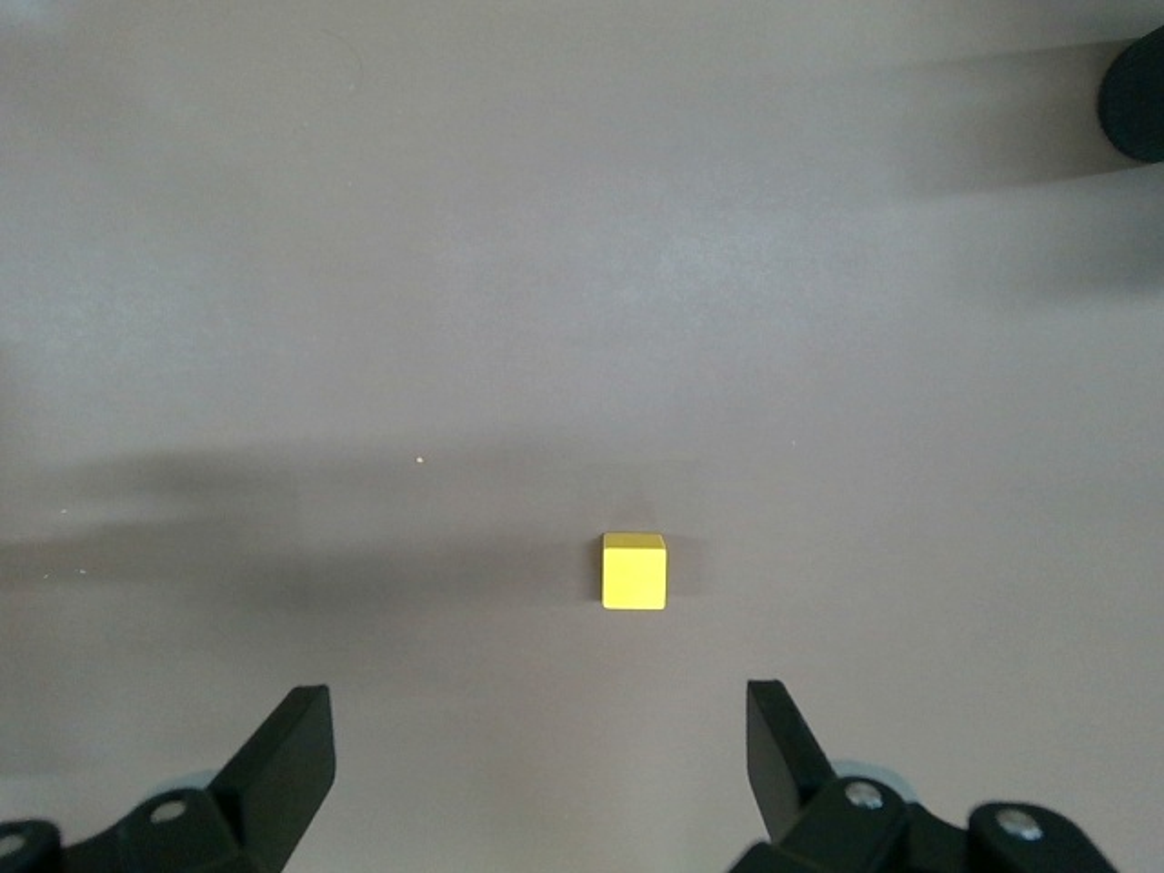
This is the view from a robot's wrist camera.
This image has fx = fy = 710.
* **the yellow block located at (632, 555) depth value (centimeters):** 55.3
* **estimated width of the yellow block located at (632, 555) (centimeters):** 5.0
